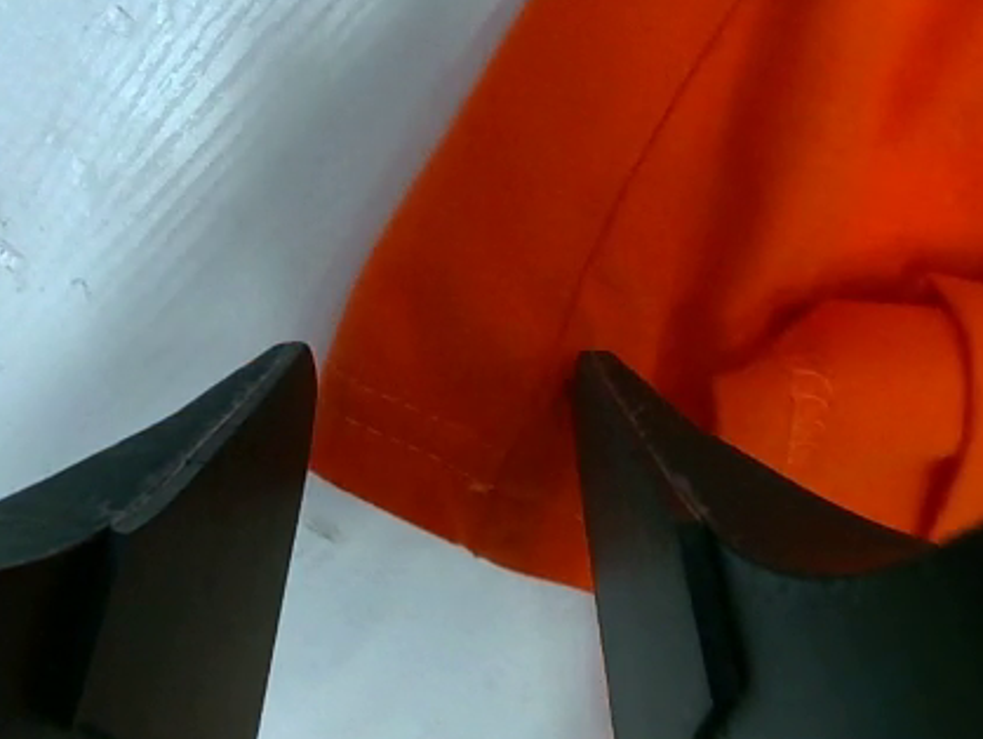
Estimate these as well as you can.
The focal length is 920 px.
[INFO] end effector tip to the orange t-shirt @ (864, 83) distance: 8 centimetres
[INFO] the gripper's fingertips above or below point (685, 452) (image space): above
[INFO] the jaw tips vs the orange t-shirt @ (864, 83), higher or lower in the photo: lower
